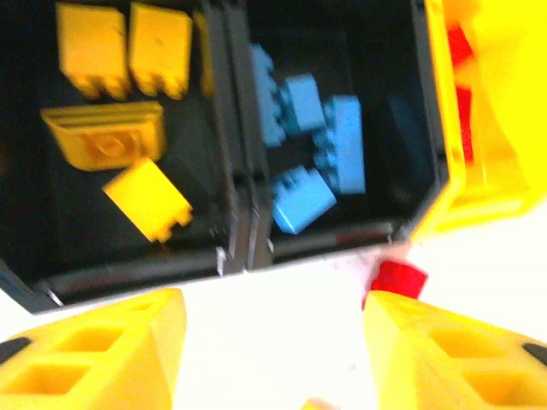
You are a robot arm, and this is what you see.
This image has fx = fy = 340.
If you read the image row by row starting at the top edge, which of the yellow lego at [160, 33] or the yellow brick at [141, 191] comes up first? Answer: the yellow lego
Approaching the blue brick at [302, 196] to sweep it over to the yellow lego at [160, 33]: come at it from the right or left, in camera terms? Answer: right
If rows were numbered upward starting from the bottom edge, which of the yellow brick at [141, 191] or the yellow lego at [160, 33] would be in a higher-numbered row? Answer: the yellow lego
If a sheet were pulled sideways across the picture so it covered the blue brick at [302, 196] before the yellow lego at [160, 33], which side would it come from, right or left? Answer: right
